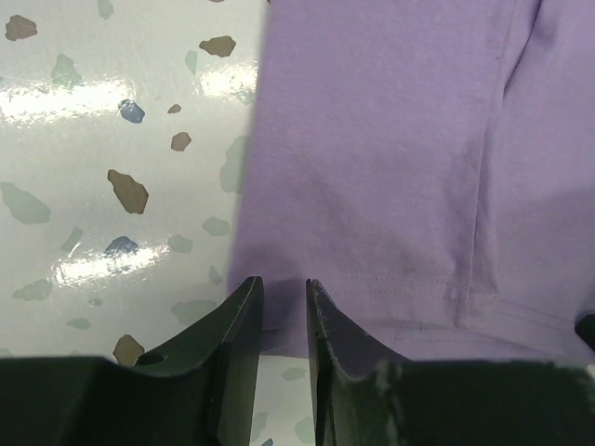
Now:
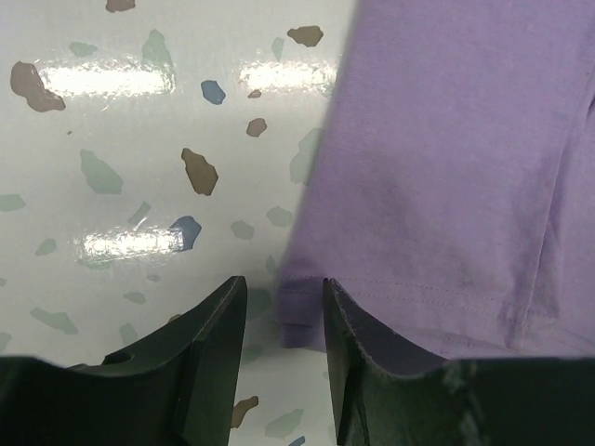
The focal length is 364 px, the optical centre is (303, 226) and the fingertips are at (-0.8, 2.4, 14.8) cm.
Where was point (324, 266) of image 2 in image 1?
[269, 270]
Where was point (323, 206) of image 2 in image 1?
[258, 212]
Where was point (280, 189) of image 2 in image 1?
[212, 199]
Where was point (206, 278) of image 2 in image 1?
[151, 295]
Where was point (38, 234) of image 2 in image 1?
out of view
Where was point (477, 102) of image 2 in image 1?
[396, 95]
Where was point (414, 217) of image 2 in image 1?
[349, 213]
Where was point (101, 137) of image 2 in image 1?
[20, 167]
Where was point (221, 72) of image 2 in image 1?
[137, 90]
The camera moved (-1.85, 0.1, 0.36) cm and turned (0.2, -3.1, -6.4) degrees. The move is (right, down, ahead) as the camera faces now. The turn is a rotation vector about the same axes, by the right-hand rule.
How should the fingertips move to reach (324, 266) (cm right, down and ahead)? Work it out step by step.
Match in image 1: (269, 270)
Lens distortion: small
Corrected for the turn = (269, 270) rotated by (-0.2, 3.1, 6.4) degrees = (284, 268)
Parallax in x = 284 - 324 = -40 px
Pixels from centre = 284 - 303 = -19 px
Depth = (focal length * move right - pixels from centre * move ahead) / parallax = (364 * (-1.85) - (-19) * 0.36) / (-40) = (-673.4 - (-6.84)) / (-40) = -666.56 / (-40) = 16.7 cm
Right of the camera = (x - centre x) * depth / focal length = (324 - 303) * 16.7 / 364 = 1.0 cm
Down from the camera = (y - centre y) * depth / focal length = (266 - 226) * 16.7 / 364 = 1.8 cm
From the fingertips = (right, down, depth) - fingertips = (1.0, 1.8, 16.7) - (-0.8, 2.4, 14.8) = (1.8, -0.6, 1.9) cm
Would closing now pinch that exact spot? no
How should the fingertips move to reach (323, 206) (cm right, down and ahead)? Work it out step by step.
Match in image 1: (258, 212)
Lens distortion: small
Corrected for the turn = (258, 212) rotated by (-0.2, 3.1, 6.4) degrees = (280, 210)
Parallax in x = 280 - 323 = -43 px
Pixels from centre = 280 - 303 = -23 px
Depth = (focal length * move right - pixels from centre * move ahead) / parallax = (364 * (-1.85) - (-23) * 0.36) / (-43) = (-673.4 - (-8.28)) / (-43) = -665.12 / (-43) = 15.5 cm
Right of the camera = (x - centre x) * depth / focal length = (323 - 303) * 15.5 / 364 = 0.9 cm
Down from the camera = (y - centre y) * depth / focal length = (206 - 226) * 15.5 / 364 = -0.9 cm
From the fingertips = (right, down, depth) - fingertips = (0.9, -0.9, 15.5) - (-0.8, 2.4, 14.8) = (1.7, -3.3, 0.7) cm
Would closing now pinch that exact spot? no
